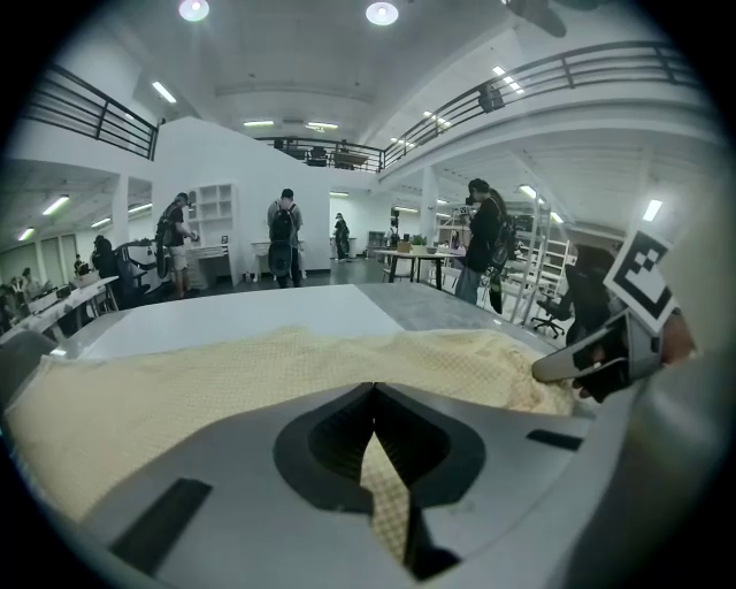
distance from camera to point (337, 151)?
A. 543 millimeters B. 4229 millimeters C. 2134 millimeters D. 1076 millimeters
B.
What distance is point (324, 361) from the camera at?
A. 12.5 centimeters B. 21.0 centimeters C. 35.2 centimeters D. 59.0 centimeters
B.
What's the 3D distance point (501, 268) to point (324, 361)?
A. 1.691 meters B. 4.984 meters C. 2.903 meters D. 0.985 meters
A.
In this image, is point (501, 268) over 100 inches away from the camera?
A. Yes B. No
B.
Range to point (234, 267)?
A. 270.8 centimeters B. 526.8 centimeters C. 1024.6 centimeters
A.
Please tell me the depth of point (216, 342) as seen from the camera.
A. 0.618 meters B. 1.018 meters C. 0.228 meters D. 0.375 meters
C.
